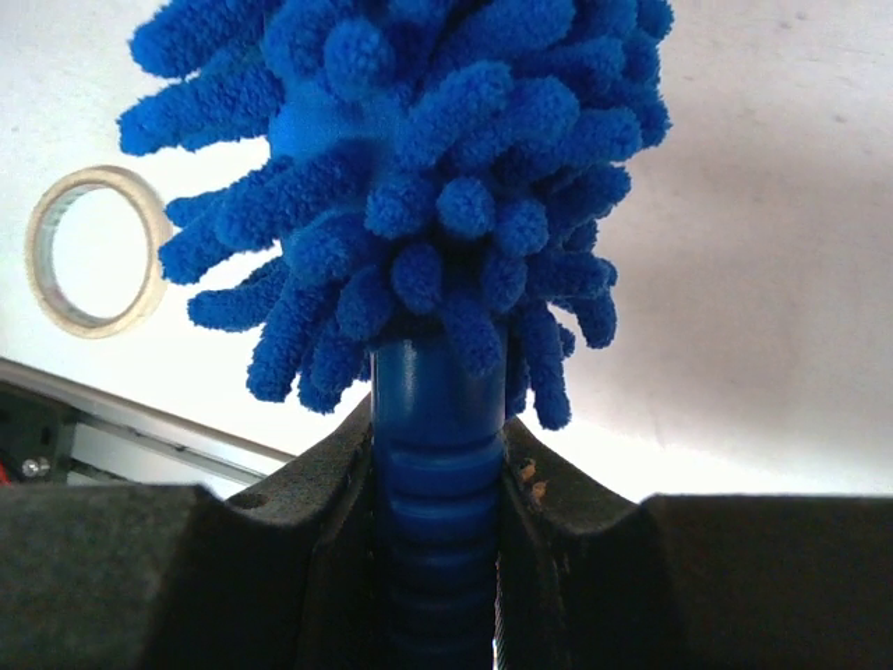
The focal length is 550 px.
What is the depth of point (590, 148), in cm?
8.4
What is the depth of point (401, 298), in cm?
8.7
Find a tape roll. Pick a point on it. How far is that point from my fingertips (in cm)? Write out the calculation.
Where the fingertips would meet: at (439, 405), depth ≈ 14.9 cm
Tape roll: at (73, 187), depth ≈ 30.5 cm
Ahead = object depth − fingertip depth = 30.5 − 14.9 = 15.6 cm
Right of the fingertips ≈ -20.6 cm
Down from the fingertips ≈ -10.3 cm
Distance = √(ahead² + right² + down²) = √(15.6² + (-20.6)² + (-10.3)²) = 27.8 cm
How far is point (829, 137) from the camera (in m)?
0.223
